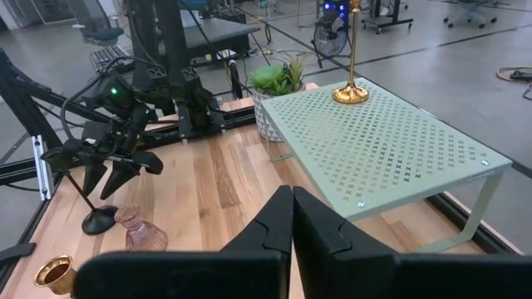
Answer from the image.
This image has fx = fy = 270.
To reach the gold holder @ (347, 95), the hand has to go right.
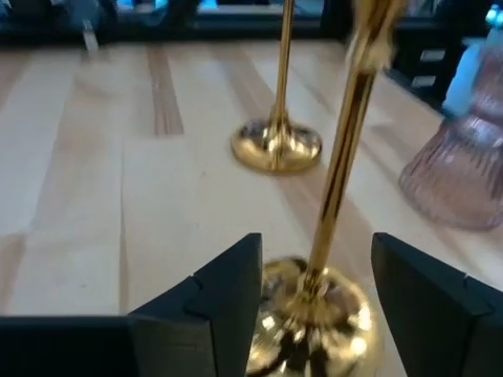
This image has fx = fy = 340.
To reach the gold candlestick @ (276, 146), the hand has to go left.
